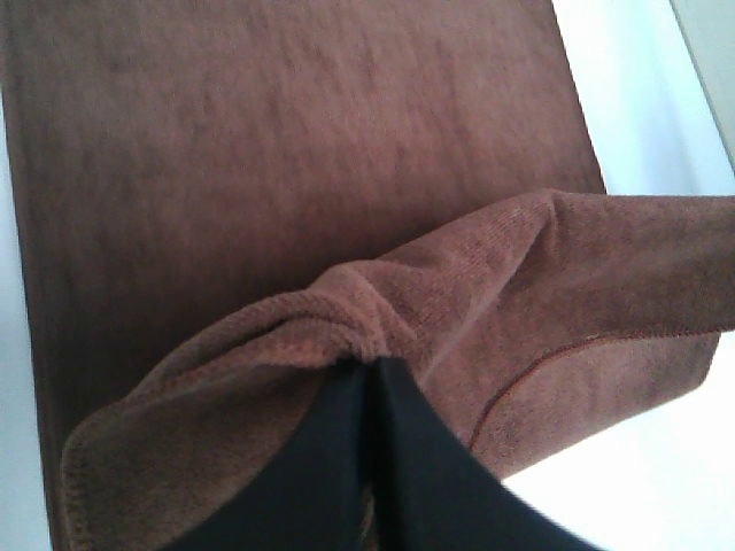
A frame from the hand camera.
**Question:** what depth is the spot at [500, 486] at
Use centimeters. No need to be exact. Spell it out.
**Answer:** seven centimetres

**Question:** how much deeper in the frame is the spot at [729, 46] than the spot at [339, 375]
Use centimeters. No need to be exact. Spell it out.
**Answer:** thirty-eight centimetres

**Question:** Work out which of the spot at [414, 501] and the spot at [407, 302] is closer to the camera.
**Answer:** the spot at [414, 501]

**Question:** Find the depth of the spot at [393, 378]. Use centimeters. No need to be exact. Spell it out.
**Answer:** eleven centimetres

